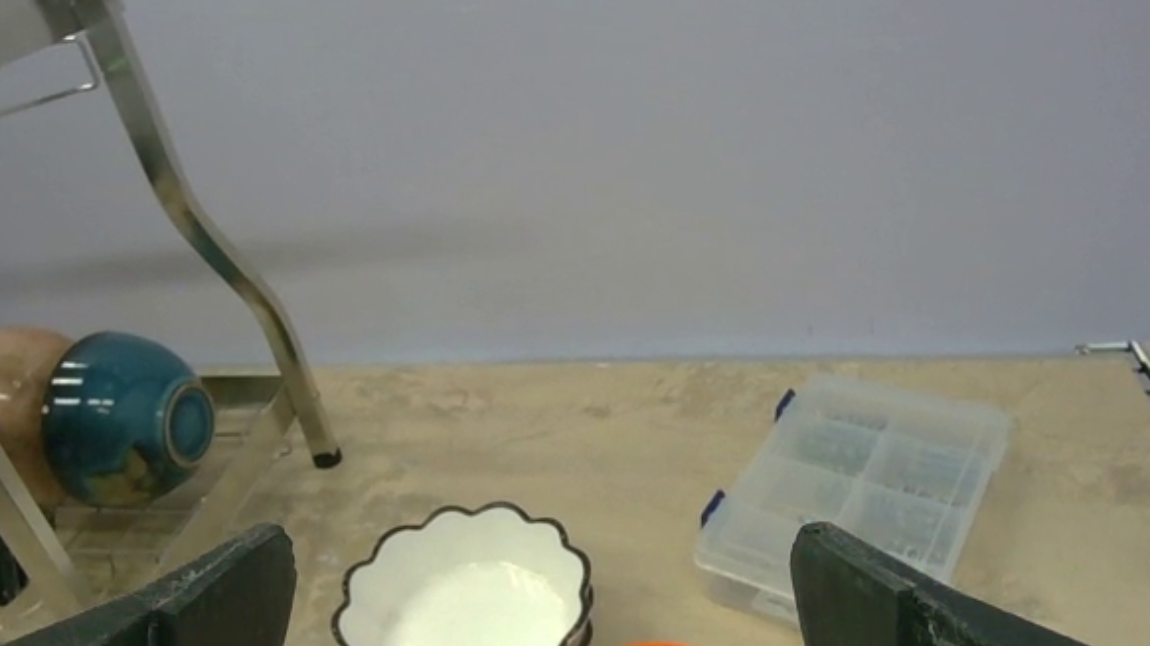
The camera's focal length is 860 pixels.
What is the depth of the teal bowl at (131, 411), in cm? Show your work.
Real size ~ 11.5 cm
Edges: (128, 334), (128, 506)
Size in the image = 506 - 334 = 172 px
Depth = focal length * real size / size in the image = 860 * 11.5 / 172 = 57.5 cm
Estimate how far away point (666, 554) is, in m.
0.559
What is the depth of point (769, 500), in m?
0.529
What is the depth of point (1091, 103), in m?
0.583
